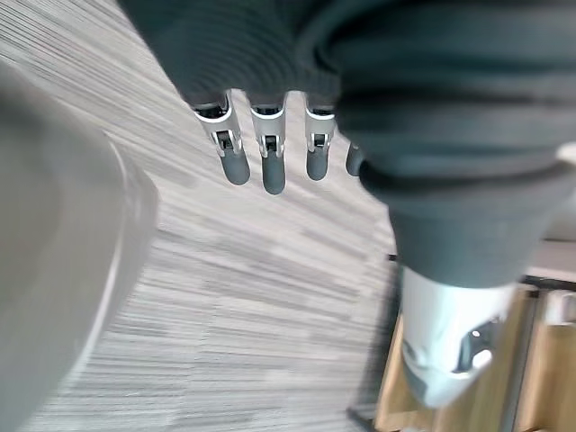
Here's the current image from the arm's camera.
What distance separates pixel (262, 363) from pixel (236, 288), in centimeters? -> Approximately 22.4 cm.
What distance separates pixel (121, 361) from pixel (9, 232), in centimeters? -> Approximately 52.2 cm.
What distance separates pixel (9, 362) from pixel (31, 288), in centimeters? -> Approximately 2.8 cm.
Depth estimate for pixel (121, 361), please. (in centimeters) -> I'd estimate 50.8 cm.
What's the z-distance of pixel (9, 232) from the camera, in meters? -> Its depth is about 0.106 m.
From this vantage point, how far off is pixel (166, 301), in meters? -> The depth is 0.553 m.
